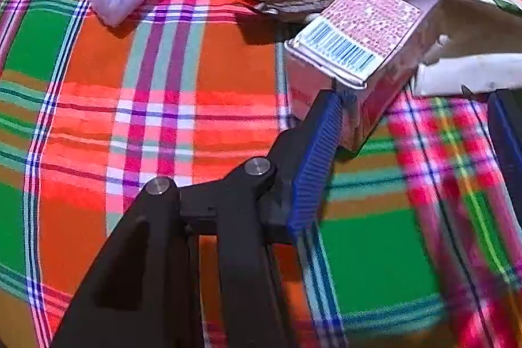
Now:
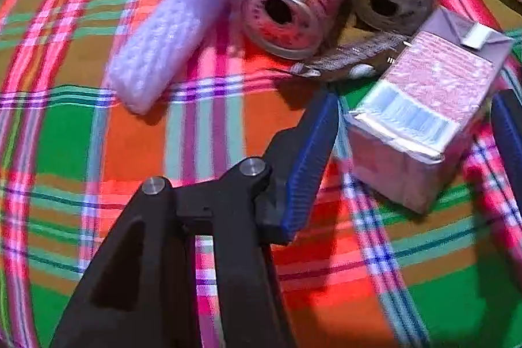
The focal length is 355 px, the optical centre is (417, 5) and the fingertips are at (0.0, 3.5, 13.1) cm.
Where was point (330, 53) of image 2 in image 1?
out of view
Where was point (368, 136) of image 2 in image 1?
[301, 63]
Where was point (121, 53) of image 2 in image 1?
out of view
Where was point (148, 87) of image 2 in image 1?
[123, 1]
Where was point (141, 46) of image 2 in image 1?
out of view
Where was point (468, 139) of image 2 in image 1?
[396, 89]
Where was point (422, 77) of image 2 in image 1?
[354, 16]
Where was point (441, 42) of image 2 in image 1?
out of view
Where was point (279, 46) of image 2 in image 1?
out of view
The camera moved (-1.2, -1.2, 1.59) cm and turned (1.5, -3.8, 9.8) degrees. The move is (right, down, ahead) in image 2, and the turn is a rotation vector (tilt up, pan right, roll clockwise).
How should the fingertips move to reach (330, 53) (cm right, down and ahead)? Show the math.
Same point in image 1: out of view, so can't triangulate
Estimated depth ~ 17.7 cm
Right of the camera ~ -4.5 cm
Down from the camera ~ 2.5 cm
From the fingertips = (right, down, depth) - fingertips = (-4.5, 2.5, 17.7) - (0.0, 3.5, 13.1) = (-4.5, -1.0, 4.6) cm
Would closing now pinch that exact spot? no
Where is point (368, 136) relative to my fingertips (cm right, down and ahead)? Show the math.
Same point in image 1: (301, 63)
Lens distortion: small
Corrected for the turn = (301, 63) rotated by (-1.5, 3.8, -9.8) degrees = (338, 88)
Disparity in y = 88 - 136 = -48 px
Pixels from centre = 88 - 5 = 83 px
Depth = (focal length * move down - pixels from centre * move ahead) / disparity = (355 * (-1.2) - 83 * 1.59) / (-48) = (-426 - 131.97) / (-48) = -557.97 / (-48) = 11.6 cm
Right of the camera ~ -1.7 cm
Down from the camera ~ 4.5 cm
From the fingertips = (right, down, depth) - fingertips = (-1.7, 4.5, 11.6) - (0.0, 3.5, 13.1) = (-1.7, 1.0, -1.5) cm
Would closing now pinch that exact spot? yes
